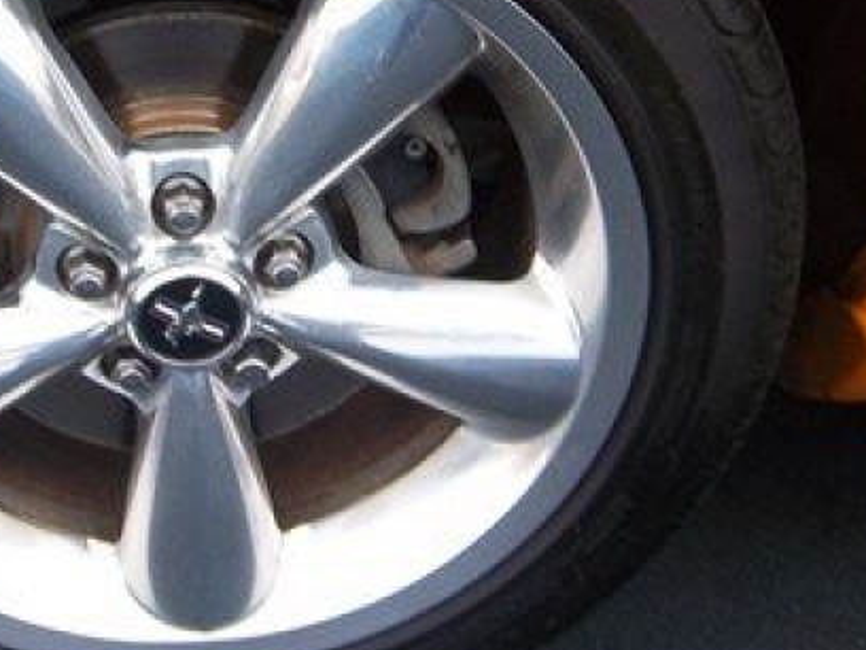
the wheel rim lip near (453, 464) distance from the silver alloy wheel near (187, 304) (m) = 0.20
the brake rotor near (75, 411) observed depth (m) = 1.73
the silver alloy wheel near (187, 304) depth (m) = 1.57
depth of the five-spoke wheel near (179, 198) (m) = 1.56
